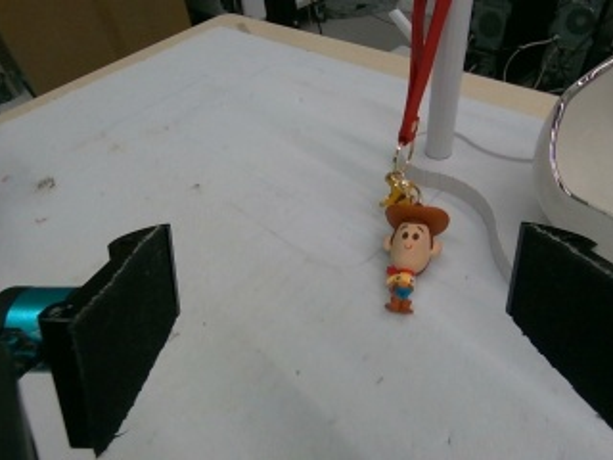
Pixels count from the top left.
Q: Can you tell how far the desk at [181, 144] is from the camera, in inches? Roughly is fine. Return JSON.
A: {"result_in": 16}
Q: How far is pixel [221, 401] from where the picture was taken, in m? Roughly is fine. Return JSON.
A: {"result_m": 0.22}
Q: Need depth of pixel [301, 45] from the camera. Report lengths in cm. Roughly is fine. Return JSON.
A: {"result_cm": 57}
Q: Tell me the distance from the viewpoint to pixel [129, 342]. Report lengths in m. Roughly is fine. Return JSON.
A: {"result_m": 0.08}
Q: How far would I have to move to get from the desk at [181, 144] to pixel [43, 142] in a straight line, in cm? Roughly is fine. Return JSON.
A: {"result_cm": 17}
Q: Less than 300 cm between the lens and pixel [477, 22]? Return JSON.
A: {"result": true}
